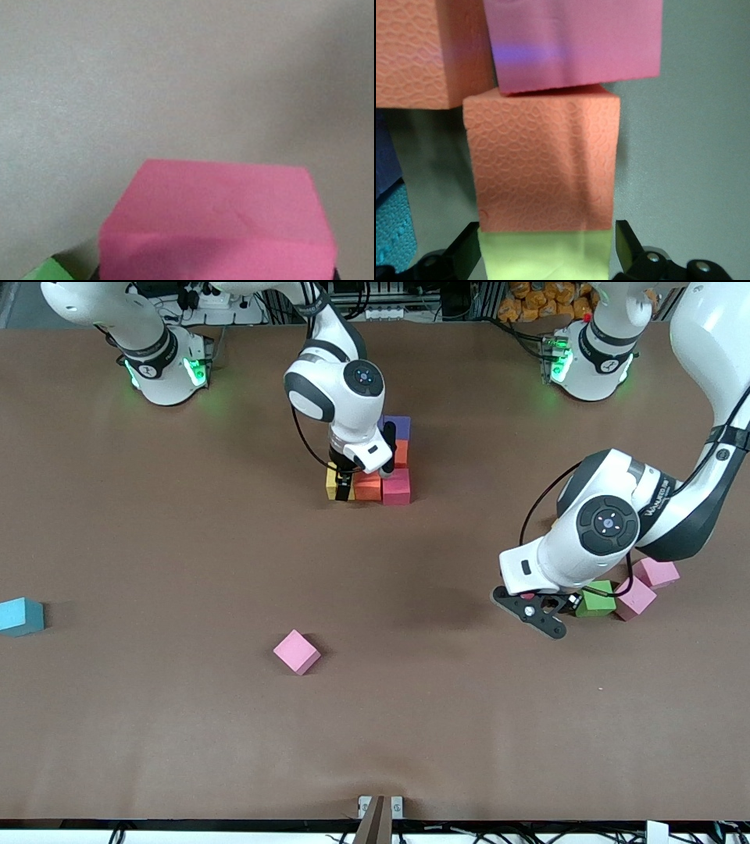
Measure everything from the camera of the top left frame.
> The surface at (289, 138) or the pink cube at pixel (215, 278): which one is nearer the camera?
It's the pink cube at pixel (215, 278).
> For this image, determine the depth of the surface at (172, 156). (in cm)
About 31.6 centimetres.
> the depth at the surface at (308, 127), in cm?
Roughly 30.1 centimetres.
